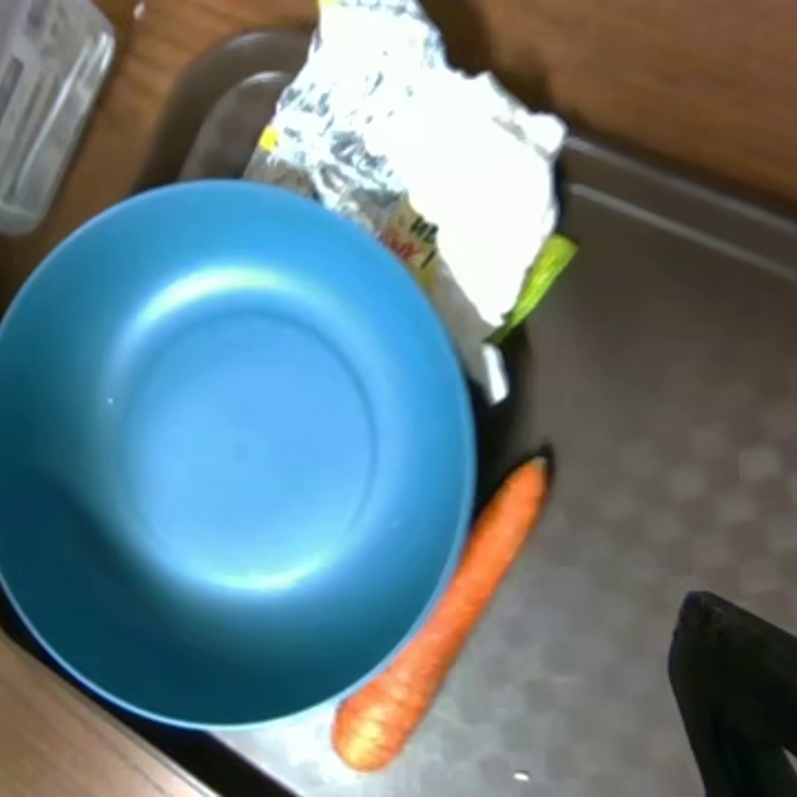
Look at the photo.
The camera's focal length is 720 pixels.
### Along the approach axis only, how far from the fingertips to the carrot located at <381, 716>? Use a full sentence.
Ignoring sideways offset, the carrot located at <381, 716> is ahead of the fingertips along the gripper's pointing direction by 11.8 cm.

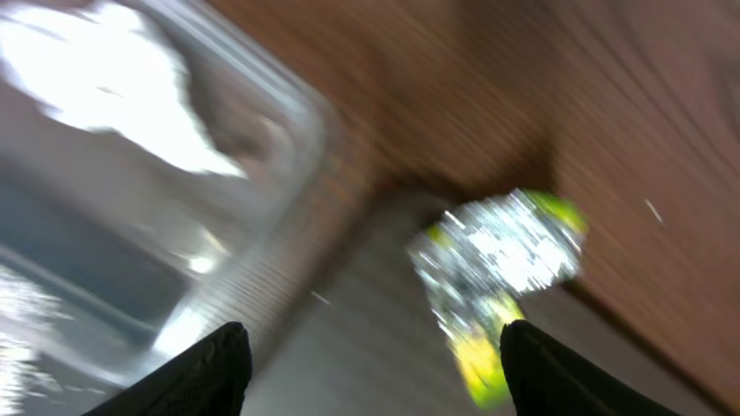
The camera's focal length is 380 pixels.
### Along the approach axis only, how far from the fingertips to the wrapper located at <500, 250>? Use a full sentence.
Ignoring sideways offset, the wrapper located at <500, 250> is ahead of the fingertips along the gripper's pointing direction by 11.8 cm.

